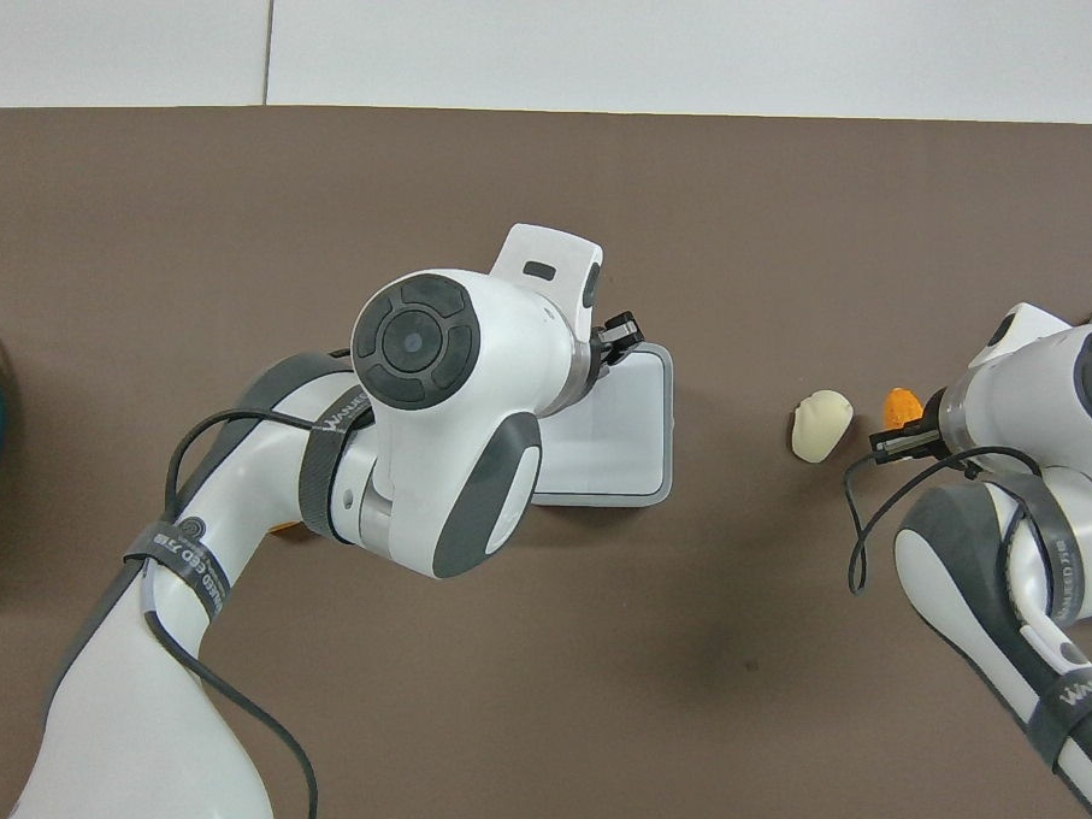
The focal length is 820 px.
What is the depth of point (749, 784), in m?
0.836
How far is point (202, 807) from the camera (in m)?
0.342
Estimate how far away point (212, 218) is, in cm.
90.6
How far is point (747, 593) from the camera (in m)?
0.860
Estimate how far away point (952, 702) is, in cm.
84.9
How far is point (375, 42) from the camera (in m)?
0.940
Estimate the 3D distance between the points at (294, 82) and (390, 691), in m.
0.679
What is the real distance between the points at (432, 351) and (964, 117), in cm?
78.3
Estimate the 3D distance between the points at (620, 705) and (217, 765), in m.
0.539
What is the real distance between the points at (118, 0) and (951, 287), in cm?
100.3
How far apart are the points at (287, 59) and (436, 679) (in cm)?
70.8
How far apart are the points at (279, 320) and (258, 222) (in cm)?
11.3
